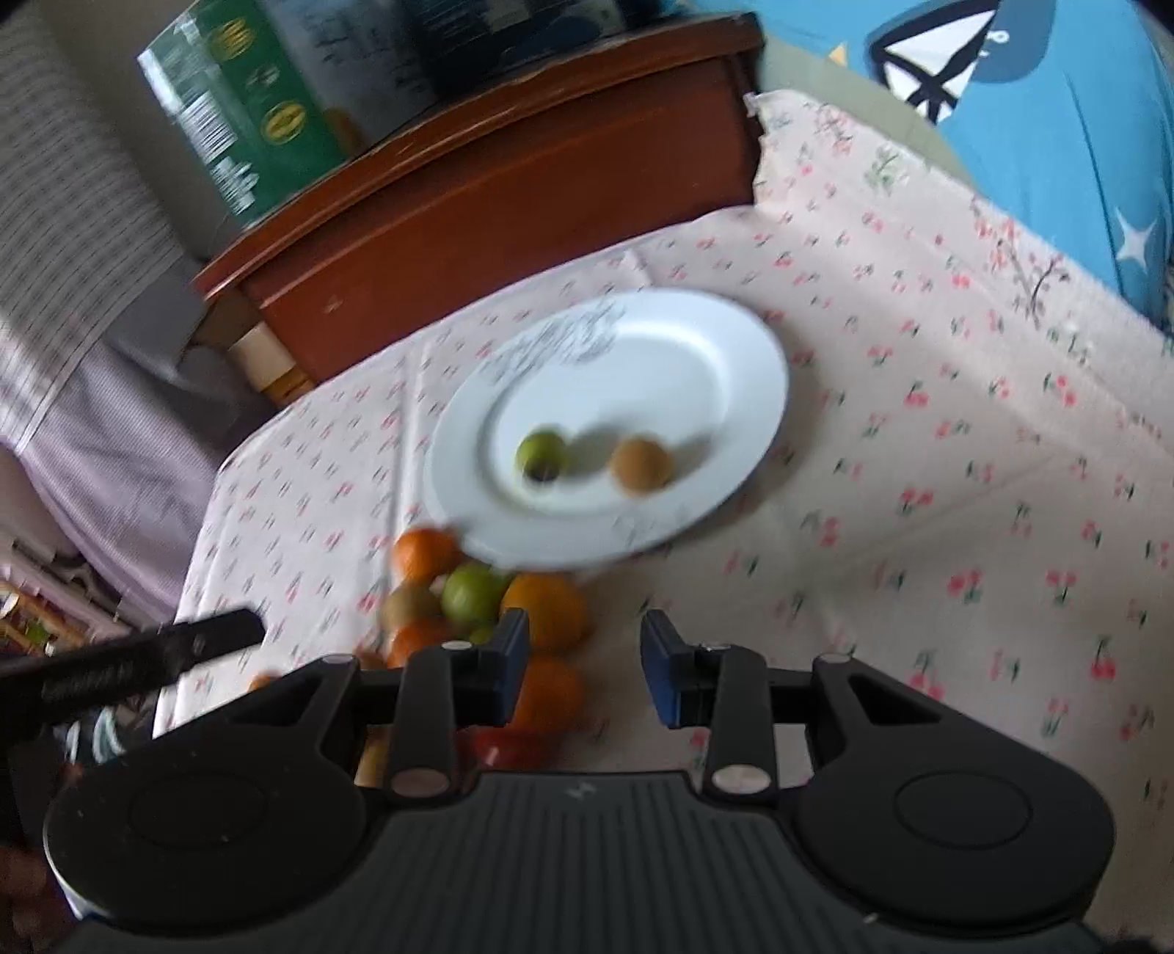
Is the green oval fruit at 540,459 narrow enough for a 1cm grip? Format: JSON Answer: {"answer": false}
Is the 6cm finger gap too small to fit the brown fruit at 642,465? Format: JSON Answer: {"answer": false}
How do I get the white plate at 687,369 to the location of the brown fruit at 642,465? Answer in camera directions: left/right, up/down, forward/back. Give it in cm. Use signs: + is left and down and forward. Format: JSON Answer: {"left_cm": 3.3, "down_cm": 5.7, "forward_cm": -5.9}
